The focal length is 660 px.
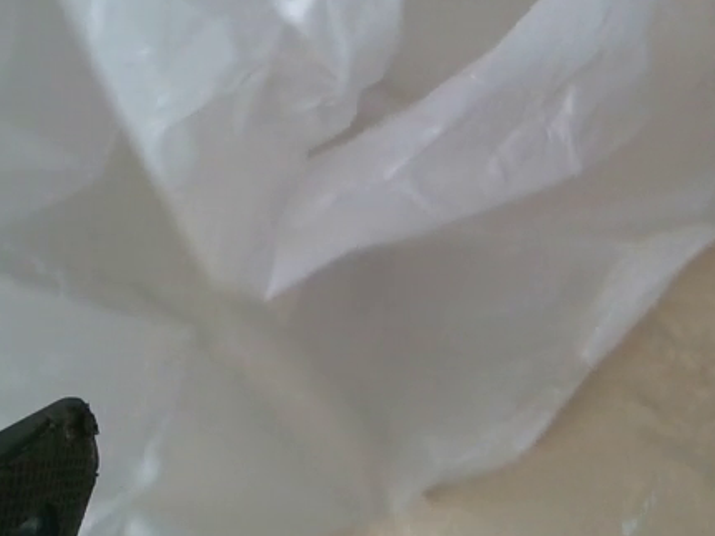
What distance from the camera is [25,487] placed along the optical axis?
0.255ft

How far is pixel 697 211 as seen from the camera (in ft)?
0.784

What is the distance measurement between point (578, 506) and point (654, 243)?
0.103 m

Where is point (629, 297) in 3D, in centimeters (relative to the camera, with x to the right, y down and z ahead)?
(10.6, 1.2, 24.8)

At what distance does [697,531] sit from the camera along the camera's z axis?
0.713 feet

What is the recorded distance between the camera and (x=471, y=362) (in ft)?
0.911

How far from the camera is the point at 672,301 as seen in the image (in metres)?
0.238

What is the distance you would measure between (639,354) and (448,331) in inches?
3.09

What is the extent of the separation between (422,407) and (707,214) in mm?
141

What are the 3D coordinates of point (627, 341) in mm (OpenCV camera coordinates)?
(104, 28, 245)

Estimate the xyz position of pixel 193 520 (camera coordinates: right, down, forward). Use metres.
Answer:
(-0.085, 0.131, 0.358)

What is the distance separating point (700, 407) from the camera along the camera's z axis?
0.737 ft

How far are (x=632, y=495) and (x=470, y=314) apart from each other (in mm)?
92

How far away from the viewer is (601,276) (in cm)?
25.3

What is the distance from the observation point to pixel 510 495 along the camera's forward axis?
26.1 cm

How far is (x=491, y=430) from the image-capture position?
0.894 feet

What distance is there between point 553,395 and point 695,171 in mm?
104
